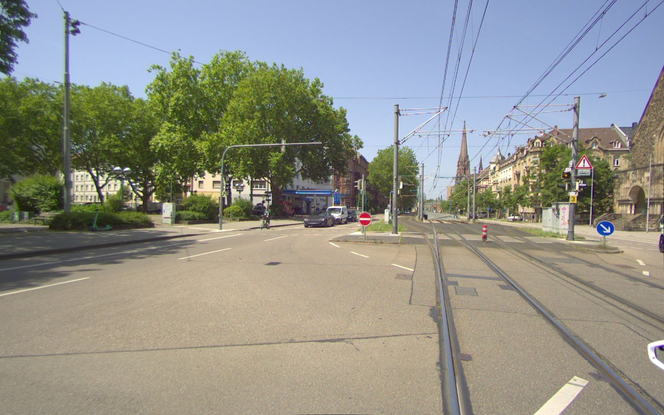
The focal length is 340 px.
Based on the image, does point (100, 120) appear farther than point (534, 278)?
Yes

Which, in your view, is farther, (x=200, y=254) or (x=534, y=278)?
(x=200, y=254)

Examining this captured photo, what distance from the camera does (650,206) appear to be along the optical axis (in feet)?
119

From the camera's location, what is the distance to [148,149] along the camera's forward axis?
50543 millimetres

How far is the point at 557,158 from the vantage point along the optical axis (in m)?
54.2

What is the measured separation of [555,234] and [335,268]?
1798cm

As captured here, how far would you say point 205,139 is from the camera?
40462mm

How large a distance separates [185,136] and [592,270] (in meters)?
54.4

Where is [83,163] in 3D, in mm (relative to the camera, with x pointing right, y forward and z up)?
(-41541, 56307, 7459)

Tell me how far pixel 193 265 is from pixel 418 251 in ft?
24.1

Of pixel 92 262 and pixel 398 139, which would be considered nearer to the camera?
pixel 92 262

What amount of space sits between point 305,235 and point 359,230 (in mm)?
4046

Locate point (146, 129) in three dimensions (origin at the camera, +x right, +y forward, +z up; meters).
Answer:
(-27.54, 49.79, 11.37)

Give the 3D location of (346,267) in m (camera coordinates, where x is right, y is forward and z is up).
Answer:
(0.30, 8.84, -1.44)

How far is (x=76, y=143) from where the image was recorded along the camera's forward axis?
56143 millimetres

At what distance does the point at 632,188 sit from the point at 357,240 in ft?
140

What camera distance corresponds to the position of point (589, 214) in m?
50.6

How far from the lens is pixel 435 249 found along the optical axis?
1298cm

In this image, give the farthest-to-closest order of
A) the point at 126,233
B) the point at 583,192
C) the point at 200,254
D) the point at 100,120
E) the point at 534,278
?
the point at 583,192 → the point at 100,120 → the point at 126,233 → the point at 200,254 → the point at 534,278

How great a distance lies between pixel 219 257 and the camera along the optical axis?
35.9ft

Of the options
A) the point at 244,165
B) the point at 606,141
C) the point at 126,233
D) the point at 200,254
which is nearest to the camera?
the point at 200,254

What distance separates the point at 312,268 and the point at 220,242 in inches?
312

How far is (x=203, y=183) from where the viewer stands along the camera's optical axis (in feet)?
239
